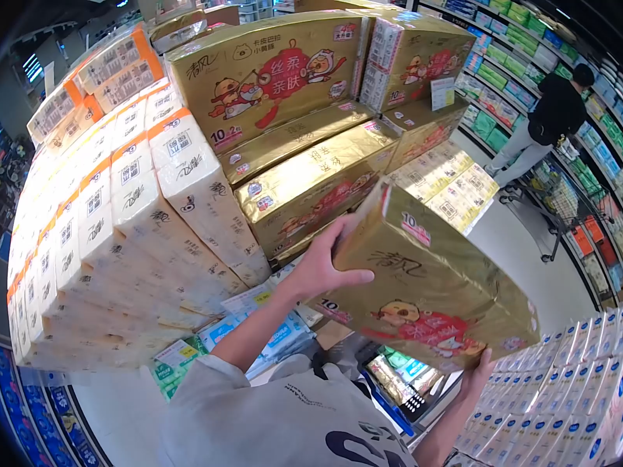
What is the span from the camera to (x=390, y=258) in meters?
0.278

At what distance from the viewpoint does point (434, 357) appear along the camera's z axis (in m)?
0.405

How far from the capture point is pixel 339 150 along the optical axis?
1.713ft

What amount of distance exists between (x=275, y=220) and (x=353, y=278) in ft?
0.793

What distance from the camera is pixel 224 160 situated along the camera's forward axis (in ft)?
1.689

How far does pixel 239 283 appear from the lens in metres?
0.664

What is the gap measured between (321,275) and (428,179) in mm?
594

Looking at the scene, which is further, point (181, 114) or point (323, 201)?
point (323, 201)

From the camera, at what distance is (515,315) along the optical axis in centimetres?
25.9

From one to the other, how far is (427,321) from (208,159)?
41.1cm

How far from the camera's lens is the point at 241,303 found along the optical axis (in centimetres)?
66.1

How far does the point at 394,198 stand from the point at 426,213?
0.054 metres

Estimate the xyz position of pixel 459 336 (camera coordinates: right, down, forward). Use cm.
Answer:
(25.7, 17.9, 33.4)

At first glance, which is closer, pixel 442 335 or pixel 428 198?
pixel 442 335

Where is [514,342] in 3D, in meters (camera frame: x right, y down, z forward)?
(0.365, 0.198, 0.284)

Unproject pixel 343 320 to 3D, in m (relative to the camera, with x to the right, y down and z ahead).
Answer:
(0.058, 0.160, 0.421)

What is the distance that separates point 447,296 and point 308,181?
33.8cm

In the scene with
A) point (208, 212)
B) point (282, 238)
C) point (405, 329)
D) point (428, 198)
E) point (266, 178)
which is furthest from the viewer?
point (428, 198)

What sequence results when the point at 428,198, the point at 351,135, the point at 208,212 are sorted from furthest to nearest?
the point at 428,198, the point at 351,135, the point at 208,212

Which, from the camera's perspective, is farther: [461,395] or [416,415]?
[416,415]

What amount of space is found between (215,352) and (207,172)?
294 mm

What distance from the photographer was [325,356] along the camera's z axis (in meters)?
1.352

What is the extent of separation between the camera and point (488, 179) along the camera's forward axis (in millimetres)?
734
